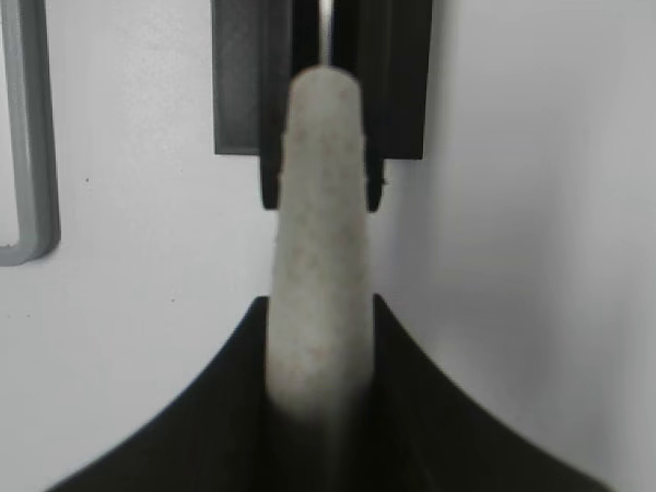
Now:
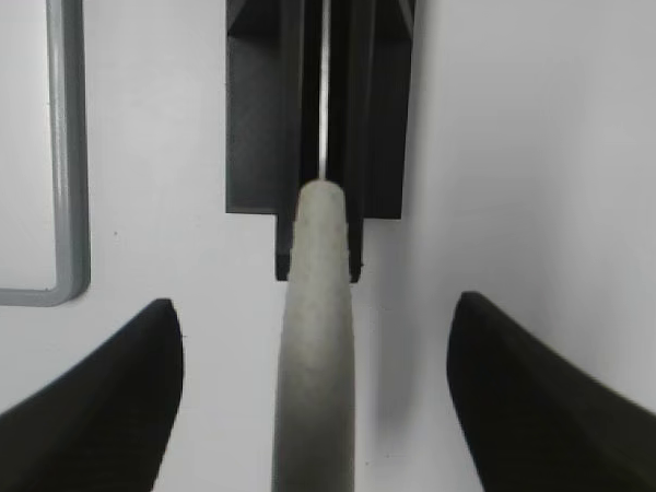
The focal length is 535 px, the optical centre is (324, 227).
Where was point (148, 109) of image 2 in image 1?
[118, 29]
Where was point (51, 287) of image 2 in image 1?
[13, 243]
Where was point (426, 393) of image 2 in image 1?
[450, 362]
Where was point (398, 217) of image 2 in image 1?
[419, 157]
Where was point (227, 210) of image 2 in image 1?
[217, 151]
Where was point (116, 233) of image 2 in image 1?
[87, 180]
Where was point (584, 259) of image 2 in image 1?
[636, 206]
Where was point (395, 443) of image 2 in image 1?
hidden
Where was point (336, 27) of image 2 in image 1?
out of view
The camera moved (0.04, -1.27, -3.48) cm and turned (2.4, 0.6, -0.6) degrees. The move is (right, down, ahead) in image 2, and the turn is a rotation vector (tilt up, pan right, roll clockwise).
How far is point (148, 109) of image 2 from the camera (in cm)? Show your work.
Match in image 1: (118, 29)
Lens distortion: small
Without the rotation = (118, 29) rotated by (-2.4, -0.6, 0.6) degrees = (117, 51)
Disparity in y = 51 - 109 = -58 px
Pixels from centre = 51 - 227 = -176 px
Depth = (focal length × move down - pixels from centre × move ahead) / disparity = (535 × (-1.27) - (-176) × (-3.48)) / (-58) = (-679.45 - 612.48) / (-58) = -1291.93 / (-58) = 22.3 cm
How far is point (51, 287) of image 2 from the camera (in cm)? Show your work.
Match in image 1: (13, 243)
Lens distortion: small
Without the rotation = (13, 243) rotated by (-2.4, -0.6, 0.6) degrees = (5, 262)
Disparity in x = 5 - 51 = -46 px
Pixels from centre = 5 - 324 = -319 px
Depth = (focal length × move right - pixels from centre × move ahead) / disparity = (535 × 0.04 - (-319) × (-3.48)) / (-46) = (21.4 - 1110.12) / (-46) = -1088.72 / (-46) = 23.7 cm
